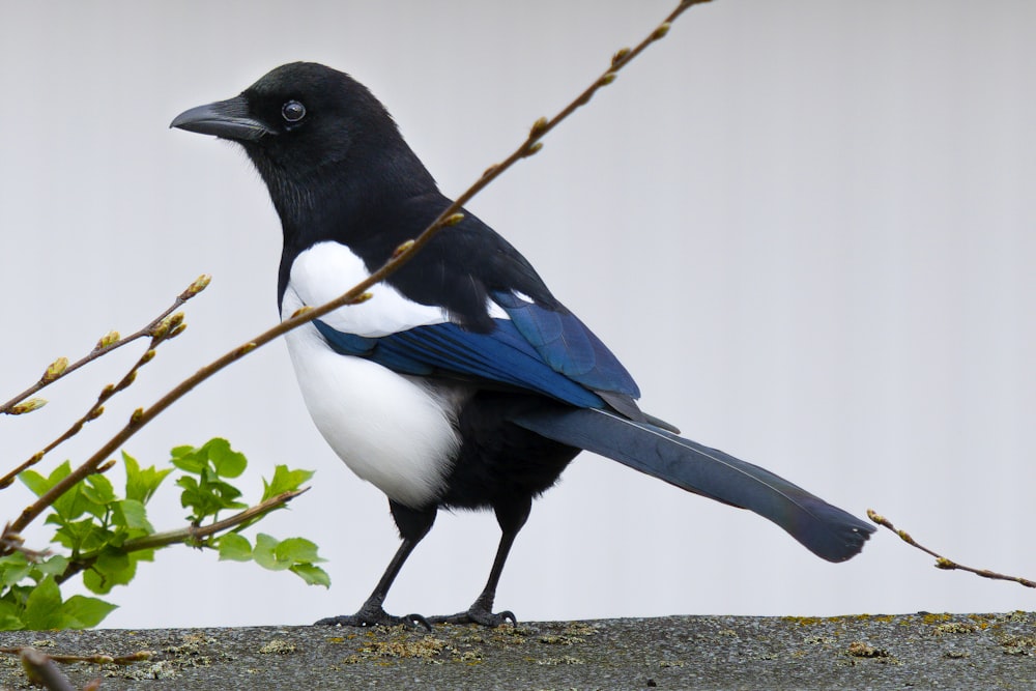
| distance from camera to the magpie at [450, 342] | 863 mm |
